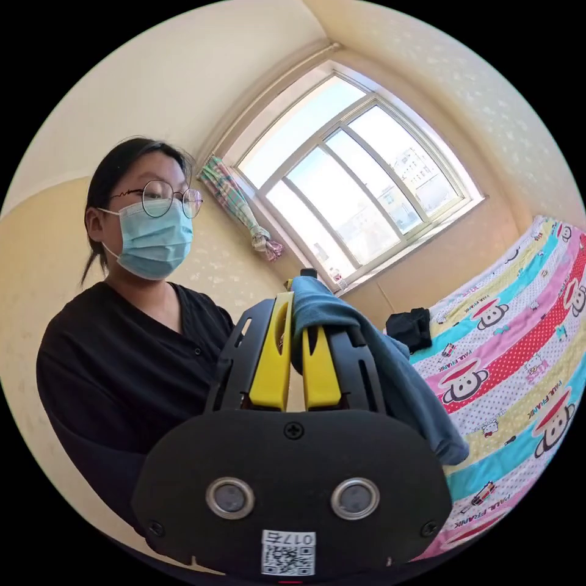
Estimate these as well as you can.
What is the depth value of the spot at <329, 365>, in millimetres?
The spot at <329, 365> sits about 71 millimetres away.
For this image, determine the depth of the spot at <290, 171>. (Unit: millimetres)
Depth: 1588 millimetres.
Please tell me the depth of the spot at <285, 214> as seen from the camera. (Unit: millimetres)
1777 millimetres from the camera.
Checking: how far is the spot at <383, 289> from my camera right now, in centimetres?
I'd say 140.1 centimetres.
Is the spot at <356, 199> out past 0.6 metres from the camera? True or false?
True.
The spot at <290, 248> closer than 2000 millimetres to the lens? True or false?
True.
